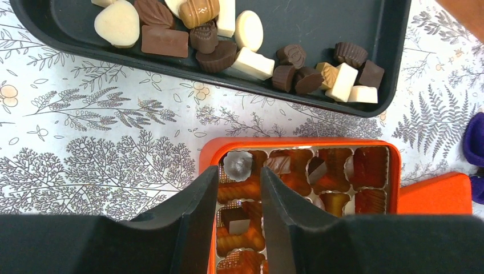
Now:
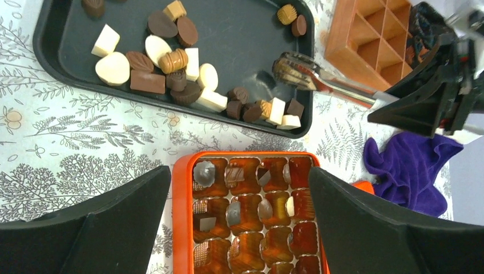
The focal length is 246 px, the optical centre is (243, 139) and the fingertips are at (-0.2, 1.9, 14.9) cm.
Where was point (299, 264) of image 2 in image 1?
out of view
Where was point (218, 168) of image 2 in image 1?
[256, 158]
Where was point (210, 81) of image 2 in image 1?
[251, 38]
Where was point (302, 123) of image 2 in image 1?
[380, 96]
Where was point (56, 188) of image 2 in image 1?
[64, 176]
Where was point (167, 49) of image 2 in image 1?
out of view
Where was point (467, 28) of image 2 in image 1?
out of view
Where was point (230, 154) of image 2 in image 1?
[272, 146]
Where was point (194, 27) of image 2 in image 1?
out of view
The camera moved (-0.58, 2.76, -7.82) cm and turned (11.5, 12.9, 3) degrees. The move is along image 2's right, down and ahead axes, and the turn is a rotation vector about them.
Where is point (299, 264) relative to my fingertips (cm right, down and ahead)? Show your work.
Match in image 1: out of view, so can't triangulate
Depth by eye ~ 30.9 cm
Right of the camera ~ 7.2 cm
Down from the camera ~ 15.8 cm
Offset = (right, down, depth) - fingertips = (7.2, 15.8, 30.9) - (-0.2, 1.9, 14.9) = (7.4, 13.9, 16.0) cm
Between the fingers? no
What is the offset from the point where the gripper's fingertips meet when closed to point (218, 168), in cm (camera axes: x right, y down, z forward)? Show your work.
Match in image 1: (256, 158)
Lens distortion: small
Without the rotation = (256, 158) rotated by (-11.5, -12.9, -3) degrees = (202, 211)
Shift in y = 211 - 168 = 43 px
Pixels from centre = 211 - 139 = 72 px
Depth = (focal length * move down - pixels from centre * move ahead) / shift = (246 * 2.76 - 72 * (-7.82)) / 43 = (678.96 - (-563.04)) / 43 = 1242 / 43 = 28.9 cm
Right of the camera ~ -2.8 cm
Down from the camera ~ 3.3 cm
Offset = (right, down, depth) - fingertips = (-2.8, 3.3, 28.9) - (-0.2, 1.9, 14.9) = (-2.6, 1.4, 14.0) cm
Between the fingers? no
